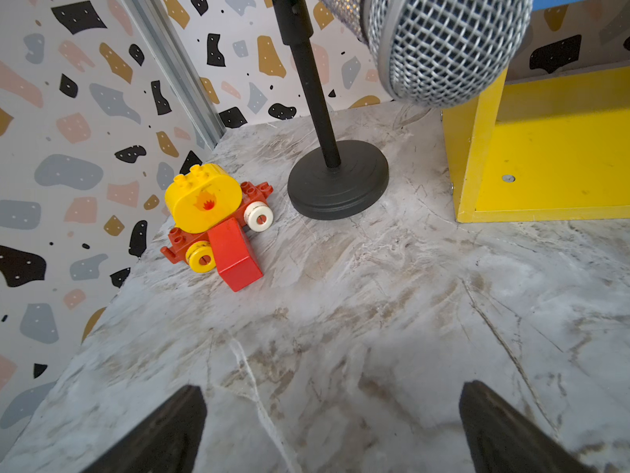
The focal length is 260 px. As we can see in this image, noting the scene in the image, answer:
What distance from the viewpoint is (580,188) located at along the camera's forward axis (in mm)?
195

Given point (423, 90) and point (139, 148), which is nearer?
point (423, 90)

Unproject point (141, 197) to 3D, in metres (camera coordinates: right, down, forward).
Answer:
(-0.234, -0.049, 0.381)

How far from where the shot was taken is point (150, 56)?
40.5 centimetres

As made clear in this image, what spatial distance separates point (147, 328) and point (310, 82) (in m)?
0.24

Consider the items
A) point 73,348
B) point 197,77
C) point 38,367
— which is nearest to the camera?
point 38,367

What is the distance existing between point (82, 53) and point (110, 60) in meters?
0.03

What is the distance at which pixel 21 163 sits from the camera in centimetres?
27.5

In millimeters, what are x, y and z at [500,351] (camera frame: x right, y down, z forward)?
(113, 65, 152)

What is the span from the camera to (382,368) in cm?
16.4

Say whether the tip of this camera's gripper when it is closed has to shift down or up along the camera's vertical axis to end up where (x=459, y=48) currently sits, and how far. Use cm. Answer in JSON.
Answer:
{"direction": "up", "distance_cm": 10.9}

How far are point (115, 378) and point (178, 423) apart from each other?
0.19 meters

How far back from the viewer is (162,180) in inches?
16.27

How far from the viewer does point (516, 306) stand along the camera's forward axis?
16.5 cm

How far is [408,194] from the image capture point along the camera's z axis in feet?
0.85

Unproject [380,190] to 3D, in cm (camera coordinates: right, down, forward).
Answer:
(6.6, -4.2, 26.4)

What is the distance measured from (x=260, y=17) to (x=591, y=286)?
45.3cm

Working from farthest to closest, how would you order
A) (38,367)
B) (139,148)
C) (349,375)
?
(139,148), (38,367), (349,375)

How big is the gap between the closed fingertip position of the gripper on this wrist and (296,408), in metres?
0.09

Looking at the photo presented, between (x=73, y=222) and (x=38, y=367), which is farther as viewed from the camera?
(x=73, y=222)

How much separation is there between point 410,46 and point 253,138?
37.1 centimetres

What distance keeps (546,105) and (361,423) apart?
335 millimetres

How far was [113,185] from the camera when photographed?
13.73 inches

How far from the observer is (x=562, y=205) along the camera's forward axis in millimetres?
190

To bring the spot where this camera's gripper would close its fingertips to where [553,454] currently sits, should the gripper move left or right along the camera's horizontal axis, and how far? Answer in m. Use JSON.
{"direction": "right", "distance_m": 0.049}

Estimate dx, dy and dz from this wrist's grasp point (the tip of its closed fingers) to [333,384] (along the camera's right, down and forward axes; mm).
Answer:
(5, 35, 74)

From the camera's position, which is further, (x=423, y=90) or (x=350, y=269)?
(x=350, y=269)
